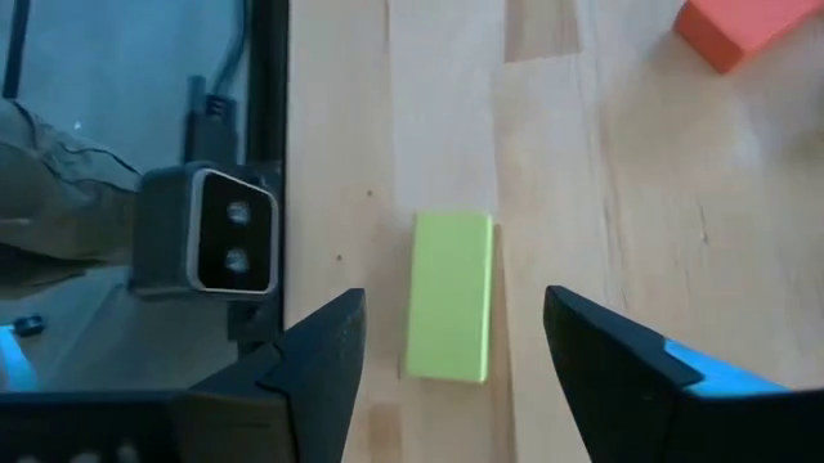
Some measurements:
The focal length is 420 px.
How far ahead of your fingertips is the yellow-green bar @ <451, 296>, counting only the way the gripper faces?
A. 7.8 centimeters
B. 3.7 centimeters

B

